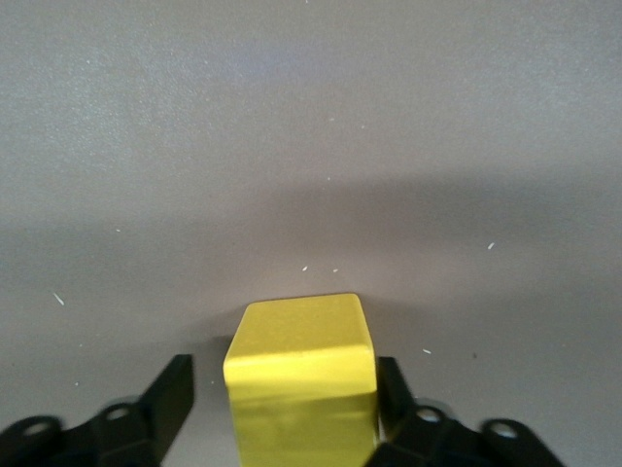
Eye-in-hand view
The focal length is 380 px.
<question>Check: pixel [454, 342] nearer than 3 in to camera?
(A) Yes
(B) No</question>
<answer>B</answer>
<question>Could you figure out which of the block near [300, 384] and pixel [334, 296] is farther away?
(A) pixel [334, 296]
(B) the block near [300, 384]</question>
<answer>A</answer>
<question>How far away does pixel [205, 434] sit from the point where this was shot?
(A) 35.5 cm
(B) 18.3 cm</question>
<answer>B</answer>
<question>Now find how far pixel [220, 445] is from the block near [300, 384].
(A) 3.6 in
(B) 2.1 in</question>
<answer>A</answer>
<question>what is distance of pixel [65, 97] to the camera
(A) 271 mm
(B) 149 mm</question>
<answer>B</answer>
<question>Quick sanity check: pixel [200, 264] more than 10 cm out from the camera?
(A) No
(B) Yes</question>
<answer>B</answer>
